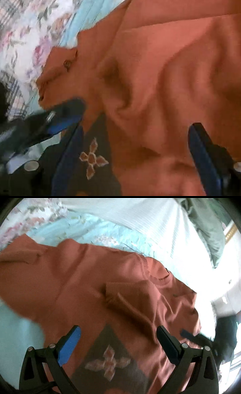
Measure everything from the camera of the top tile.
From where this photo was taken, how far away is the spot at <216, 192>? about 7.0 cm
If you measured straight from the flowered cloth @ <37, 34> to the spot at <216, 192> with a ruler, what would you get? about 64.9 cm
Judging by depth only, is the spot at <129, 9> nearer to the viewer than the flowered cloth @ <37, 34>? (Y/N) Y
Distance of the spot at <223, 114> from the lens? about 15.2 cm
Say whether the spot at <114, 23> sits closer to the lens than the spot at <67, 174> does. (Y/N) N
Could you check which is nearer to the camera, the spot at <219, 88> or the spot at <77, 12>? the spot at <219, 88>
